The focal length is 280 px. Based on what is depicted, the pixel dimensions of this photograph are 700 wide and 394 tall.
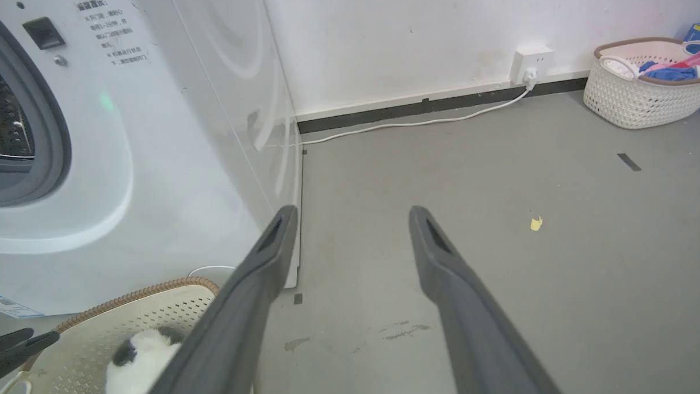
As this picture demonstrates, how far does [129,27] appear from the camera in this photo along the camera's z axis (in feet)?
0.653

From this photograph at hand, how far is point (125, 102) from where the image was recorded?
0.781 ft

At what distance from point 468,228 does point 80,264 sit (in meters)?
0.697

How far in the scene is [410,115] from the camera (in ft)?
2.889

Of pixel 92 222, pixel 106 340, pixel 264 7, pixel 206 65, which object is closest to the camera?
pixel 206 65

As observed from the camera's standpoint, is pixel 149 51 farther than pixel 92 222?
No

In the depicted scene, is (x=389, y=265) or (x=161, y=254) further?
(x=389, y=265)

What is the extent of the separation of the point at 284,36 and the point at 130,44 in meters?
0.564

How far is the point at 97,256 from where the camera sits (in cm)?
39.5

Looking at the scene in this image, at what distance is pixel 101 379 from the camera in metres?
0.440

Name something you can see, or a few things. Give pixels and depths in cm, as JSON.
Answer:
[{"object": "wall socket", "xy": [531, 64], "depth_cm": 78.2}]

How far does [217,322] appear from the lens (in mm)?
62

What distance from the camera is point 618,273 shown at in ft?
1.639

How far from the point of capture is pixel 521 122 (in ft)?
2.677

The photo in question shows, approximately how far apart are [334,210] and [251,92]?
0.338 metres

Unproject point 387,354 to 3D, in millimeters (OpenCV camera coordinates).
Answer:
(62, 259, 459)

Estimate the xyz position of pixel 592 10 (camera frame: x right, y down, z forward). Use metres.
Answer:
(0.650, -0.499, 0.723)

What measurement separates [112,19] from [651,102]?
102.5cm
